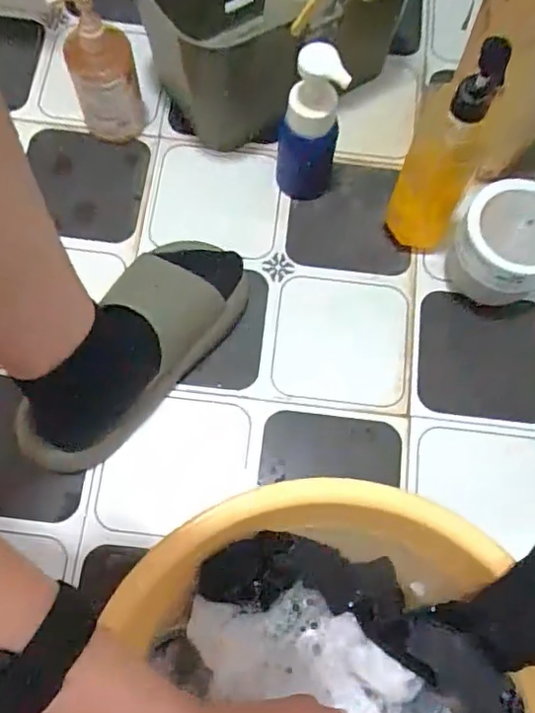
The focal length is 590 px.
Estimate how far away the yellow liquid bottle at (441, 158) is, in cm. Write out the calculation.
Edges: (490, 36), (407, 250)
True span: about 21.1 cm
Apparent span = sqrt((490 - 407)^2 + (250 - 36)^2) = 230 px
Depth = focal length * true span / apparent span = 590 * 21.1 / 230 = 54.1 cm
